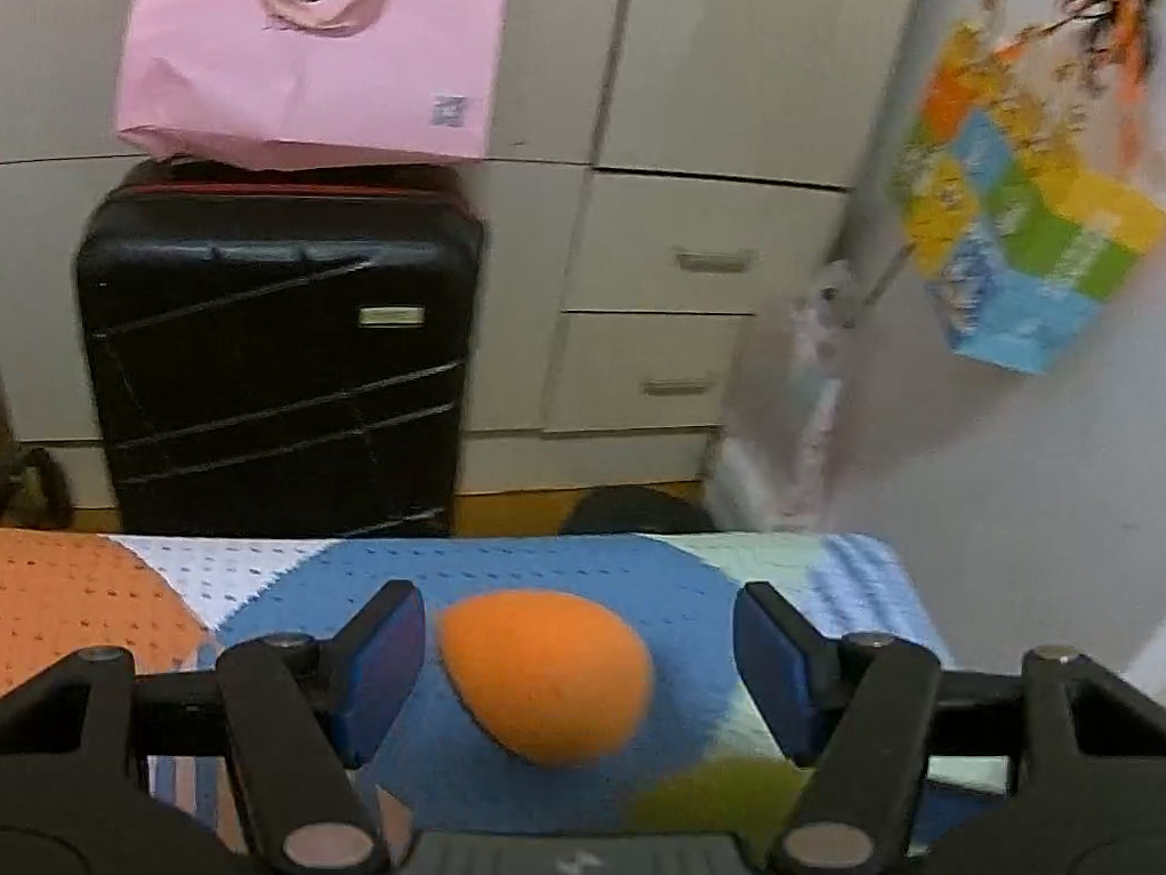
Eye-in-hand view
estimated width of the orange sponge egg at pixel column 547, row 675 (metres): 0.046
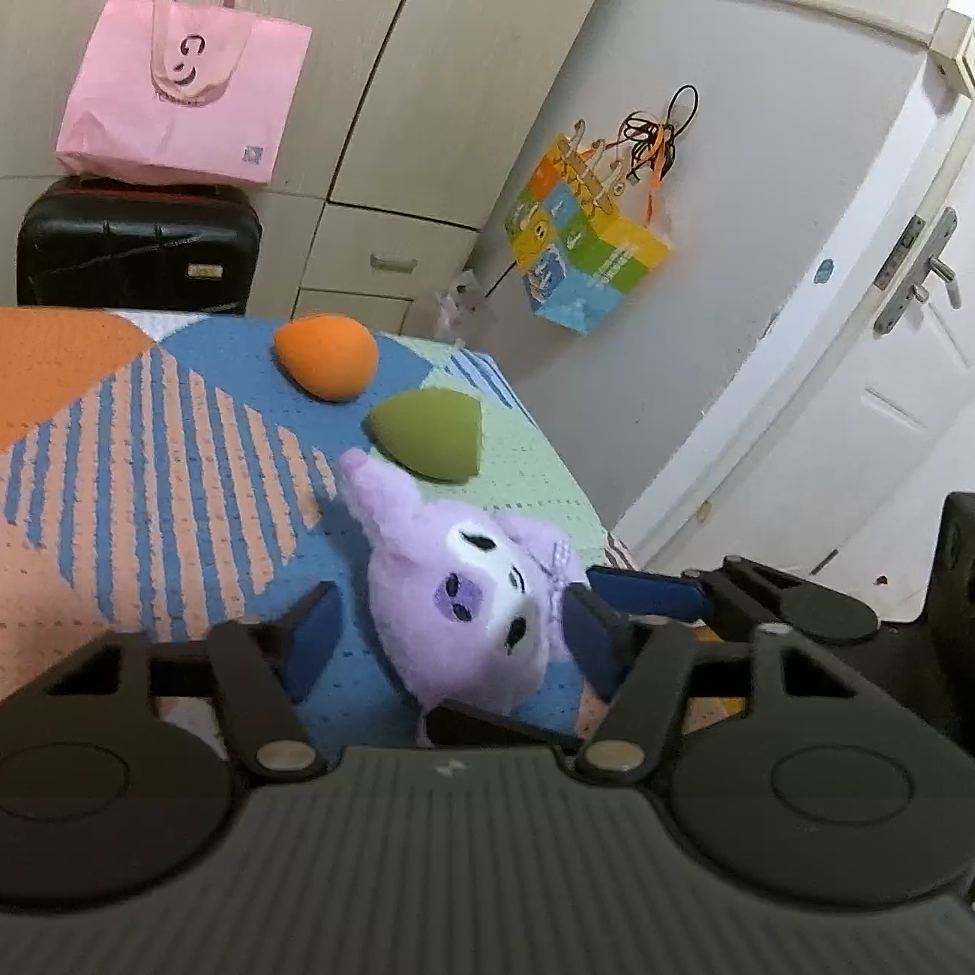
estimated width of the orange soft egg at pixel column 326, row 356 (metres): 0.051
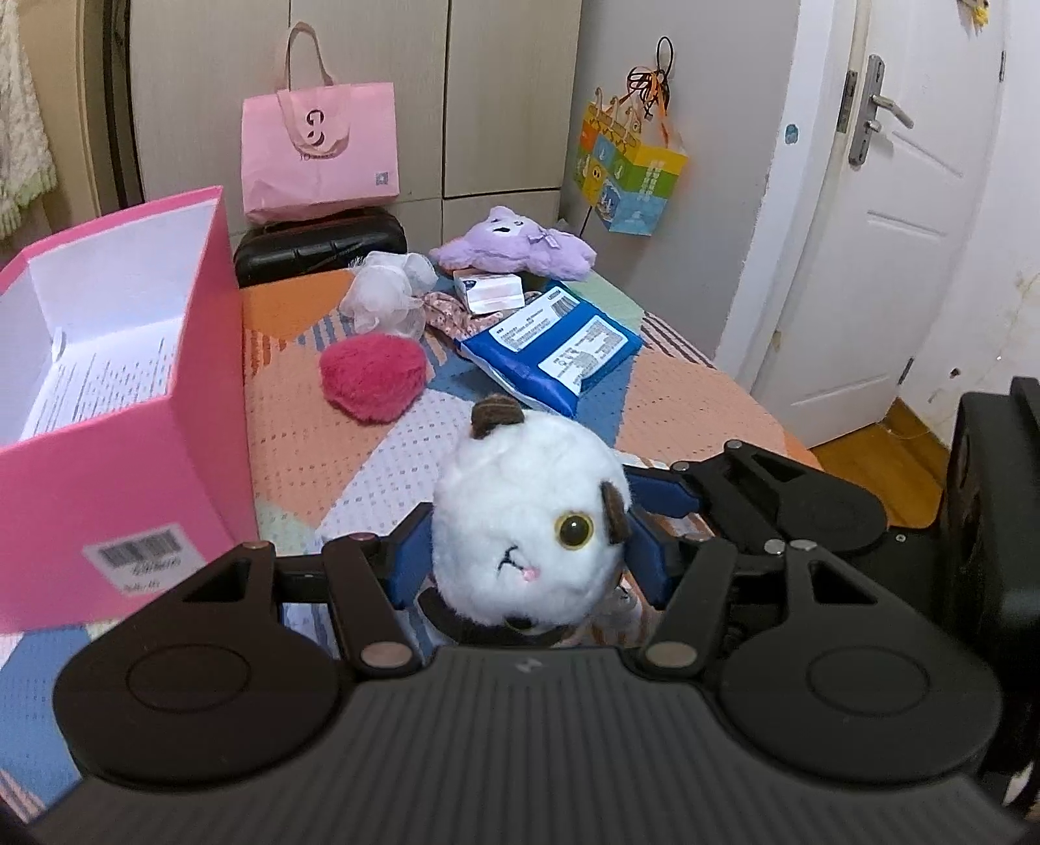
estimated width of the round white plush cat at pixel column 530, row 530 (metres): 0.059
